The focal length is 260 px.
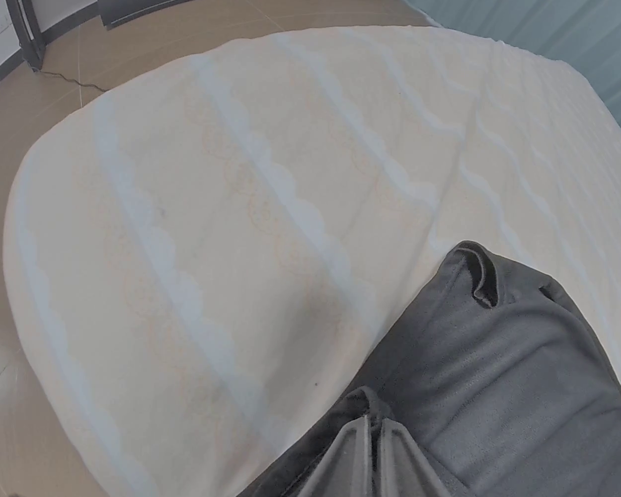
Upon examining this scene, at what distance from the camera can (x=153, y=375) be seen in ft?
0.37

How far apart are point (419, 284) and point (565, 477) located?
221mm

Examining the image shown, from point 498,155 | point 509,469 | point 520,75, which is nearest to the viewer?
point 509,469

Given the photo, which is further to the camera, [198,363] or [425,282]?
[425,282]

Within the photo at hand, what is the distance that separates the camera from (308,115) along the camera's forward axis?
0.18 metres

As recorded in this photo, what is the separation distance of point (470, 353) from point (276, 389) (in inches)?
4.42

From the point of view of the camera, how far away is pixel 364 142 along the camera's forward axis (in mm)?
182

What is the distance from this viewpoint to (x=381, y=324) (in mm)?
134

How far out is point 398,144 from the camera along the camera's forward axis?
188mm

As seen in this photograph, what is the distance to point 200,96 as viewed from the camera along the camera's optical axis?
6.71 inches

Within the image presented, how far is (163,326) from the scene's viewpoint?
0.12 metres

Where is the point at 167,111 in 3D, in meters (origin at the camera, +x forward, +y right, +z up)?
(0.163, -0.100, 0.093)

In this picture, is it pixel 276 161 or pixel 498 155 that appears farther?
pixel 498 155

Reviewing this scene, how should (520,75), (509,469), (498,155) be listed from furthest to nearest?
1. (520,75)
2. (498,155)
3. (509,469)

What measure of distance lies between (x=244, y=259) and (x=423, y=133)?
6.79 inches

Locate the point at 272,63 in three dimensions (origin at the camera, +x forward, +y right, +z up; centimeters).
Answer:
(19.2, -3.6, 14.8)

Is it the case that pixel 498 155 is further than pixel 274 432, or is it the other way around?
pixel 498 155

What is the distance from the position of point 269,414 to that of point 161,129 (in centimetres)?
18.0

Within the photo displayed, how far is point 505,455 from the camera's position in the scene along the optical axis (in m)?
0.10

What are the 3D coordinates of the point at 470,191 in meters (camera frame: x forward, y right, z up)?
(0.184, 0.127, 0.051)

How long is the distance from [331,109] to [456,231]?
0.13 meters

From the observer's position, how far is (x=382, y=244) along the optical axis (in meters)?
0.15

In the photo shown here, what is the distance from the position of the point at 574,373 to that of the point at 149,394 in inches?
11.79
